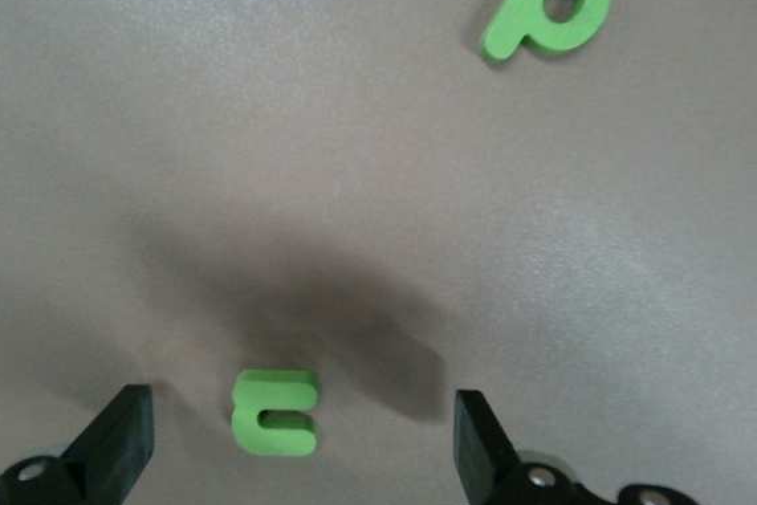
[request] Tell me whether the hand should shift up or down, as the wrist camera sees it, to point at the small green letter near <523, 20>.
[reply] up
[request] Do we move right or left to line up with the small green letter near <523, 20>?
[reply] right
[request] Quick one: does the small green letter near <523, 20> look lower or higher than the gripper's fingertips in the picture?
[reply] higher
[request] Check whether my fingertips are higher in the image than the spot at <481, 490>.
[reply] yes
